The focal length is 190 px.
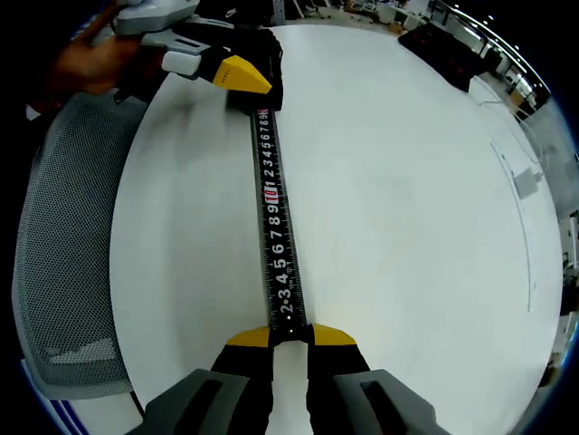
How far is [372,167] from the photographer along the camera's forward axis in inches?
5.89

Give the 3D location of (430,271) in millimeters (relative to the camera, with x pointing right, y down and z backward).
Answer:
(116, 34, -128)

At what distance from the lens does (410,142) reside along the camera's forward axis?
0.510ft

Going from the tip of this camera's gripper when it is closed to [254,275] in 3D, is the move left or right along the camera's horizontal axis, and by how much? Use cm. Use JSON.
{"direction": "left", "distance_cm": 3.1}

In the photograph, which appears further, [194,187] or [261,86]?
[194,187]

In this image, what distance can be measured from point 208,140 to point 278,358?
206mm

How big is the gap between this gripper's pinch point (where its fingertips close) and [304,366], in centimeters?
4.0

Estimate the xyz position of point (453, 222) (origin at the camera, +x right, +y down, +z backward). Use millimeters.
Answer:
(156, -8, -135)

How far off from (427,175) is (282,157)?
5.53 inches

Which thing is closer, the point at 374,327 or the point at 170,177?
the point at 374,327

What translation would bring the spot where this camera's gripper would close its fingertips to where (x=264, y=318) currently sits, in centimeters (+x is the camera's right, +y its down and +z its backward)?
(-2.3, 0.1, -0.1)

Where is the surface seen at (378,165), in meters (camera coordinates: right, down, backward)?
(0.077, -0.058, -0.150)

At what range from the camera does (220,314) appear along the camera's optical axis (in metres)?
0.129

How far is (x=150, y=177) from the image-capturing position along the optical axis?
0.162 metres

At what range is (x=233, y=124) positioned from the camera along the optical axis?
16.9 centimetres

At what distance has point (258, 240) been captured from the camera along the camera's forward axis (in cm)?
14.0

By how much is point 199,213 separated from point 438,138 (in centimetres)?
26.9

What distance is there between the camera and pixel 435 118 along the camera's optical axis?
0.543 ft

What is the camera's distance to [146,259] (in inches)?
5.55

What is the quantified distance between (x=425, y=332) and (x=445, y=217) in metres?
0.104

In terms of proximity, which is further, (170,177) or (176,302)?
(170,177)

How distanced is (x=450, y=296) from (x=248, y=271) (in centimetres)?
17.7

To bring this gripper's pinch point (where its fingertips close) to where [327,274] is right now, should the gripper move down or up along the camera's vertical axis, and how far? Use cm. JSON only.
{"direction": "up", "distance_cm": 3.1}

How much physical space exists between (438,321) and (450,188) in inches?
5.15

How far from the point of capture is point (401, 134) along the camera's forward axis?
158mm
